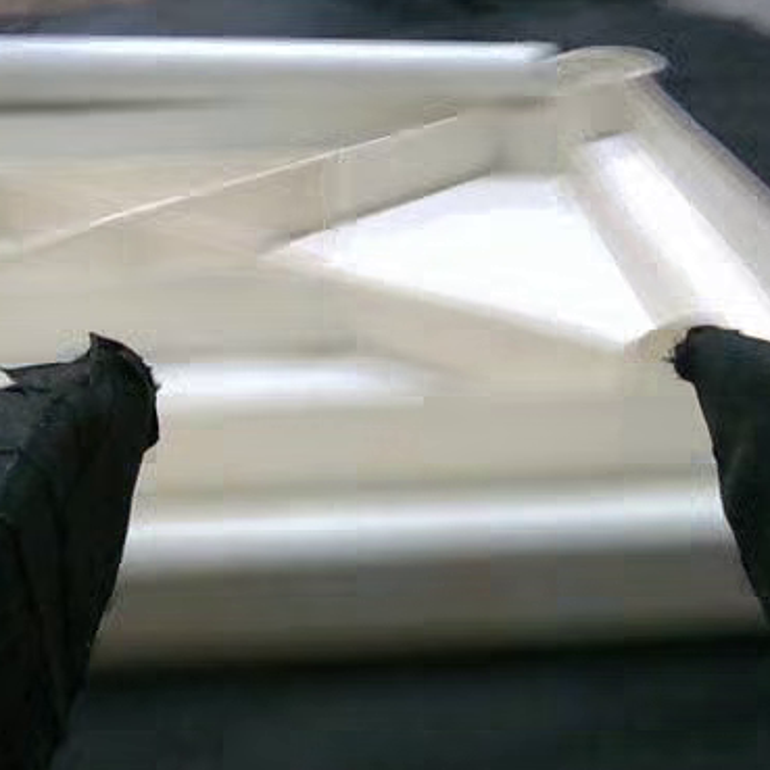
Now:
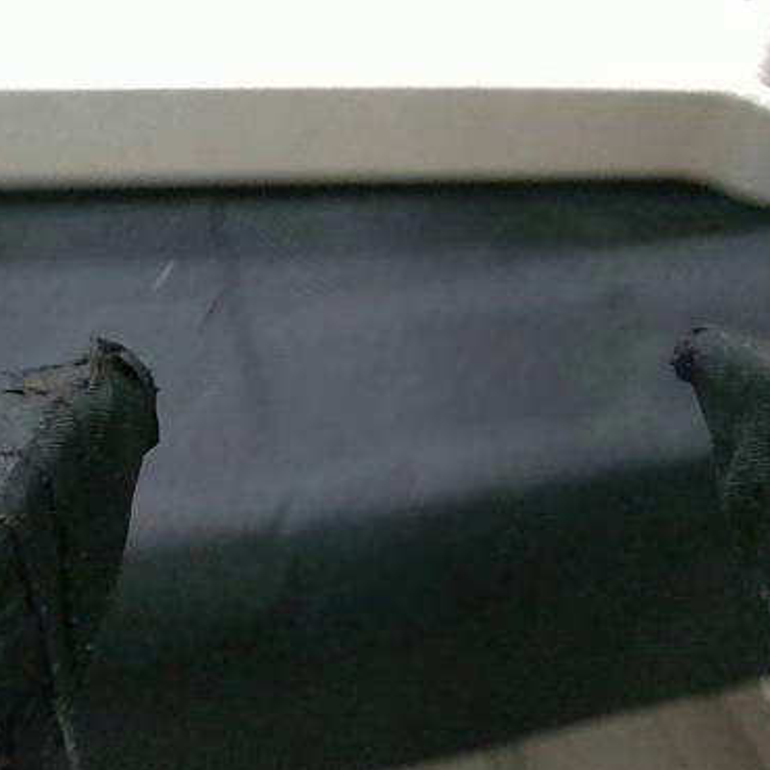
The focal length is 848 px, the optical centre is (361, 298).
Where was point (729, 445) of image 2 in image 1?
on the gripper
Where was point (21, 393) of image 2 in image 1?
on the gripper
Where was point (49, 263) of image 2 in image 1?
hidden
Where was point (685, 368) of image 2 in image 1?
on the gripper
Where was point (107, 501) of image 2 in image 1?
on the gripper
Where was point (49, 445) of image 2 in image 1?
on the gripper
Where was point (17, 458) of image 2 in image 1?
on the gripper
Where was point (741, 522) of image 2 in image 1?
on the gripper
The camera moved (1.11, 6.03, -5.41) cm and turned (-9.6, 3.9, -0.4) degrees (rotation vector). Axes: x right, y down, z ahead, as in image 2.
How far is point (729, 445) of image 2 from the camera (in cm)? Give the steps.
In image 1: it moves with the camera, so can't triangulate
Depth ≈ 9.4 cm
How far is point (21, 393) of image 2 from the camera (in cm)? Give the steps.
In image 1: it moves with the camera, so can't triangulate
Depth ≈ 8.4 cm
